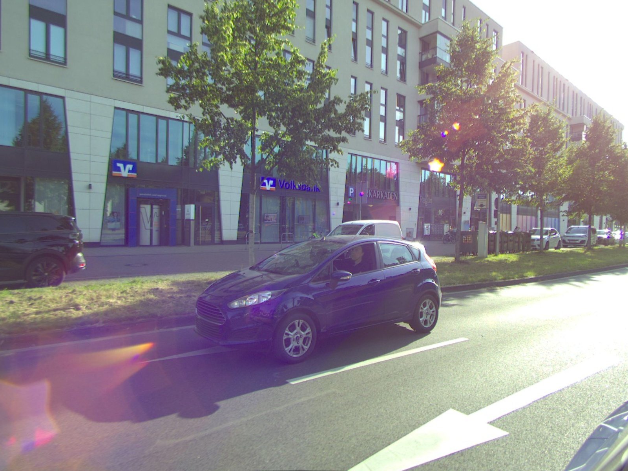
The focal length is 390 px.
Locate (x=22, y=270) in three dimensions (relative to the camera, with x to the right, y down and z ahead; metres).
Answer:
(-6.04, 0.70, 7.87)

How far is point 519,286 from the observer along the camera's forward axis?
1159 cm

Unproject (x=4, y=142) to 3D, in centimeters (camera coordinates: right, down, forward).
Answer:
(-1354, -391, 1650)

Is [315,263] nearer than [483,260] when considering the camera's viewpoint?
Yes

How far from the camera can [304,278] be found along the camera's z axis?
4.77 meters

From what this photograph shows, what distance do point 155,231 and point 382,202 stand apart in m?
19.7

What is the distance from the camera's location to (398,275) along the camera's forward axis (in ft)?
18.5

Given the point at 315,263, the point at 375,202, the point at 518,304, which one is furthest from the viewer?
the point at 375,202

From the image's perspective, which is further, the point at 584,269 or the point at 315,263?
the point at 584,269

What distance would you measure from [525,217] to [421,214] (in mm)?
25638

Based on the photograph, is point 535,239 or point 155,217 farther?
point 535,239

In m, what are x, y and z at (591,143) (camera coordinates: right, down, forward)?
(20.33, -6.52, 29.30)

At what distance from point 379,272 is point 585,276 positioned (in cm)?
1243

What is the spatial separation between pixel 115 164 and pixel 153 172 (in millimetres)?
1972

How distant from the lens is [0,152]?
16.4 metres

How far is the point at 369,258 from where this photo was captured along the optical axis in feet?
19.7

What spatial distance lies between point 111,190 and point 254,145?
13723 mm

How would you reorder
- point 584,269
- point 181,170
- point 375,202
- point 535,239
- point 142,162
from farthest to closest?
point 375,202 > point 535,239 > point 181,170 > point 142,162 > point 584,269

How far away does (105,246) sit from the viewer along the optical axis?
760 inches

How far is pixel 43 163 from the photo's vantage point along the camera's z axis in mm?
17431

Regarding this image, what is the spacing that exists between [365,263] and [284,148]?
453cm

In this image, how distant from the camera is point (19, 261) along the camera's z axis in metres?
7.84

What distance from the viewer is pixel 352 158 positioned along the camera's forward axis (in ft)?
103
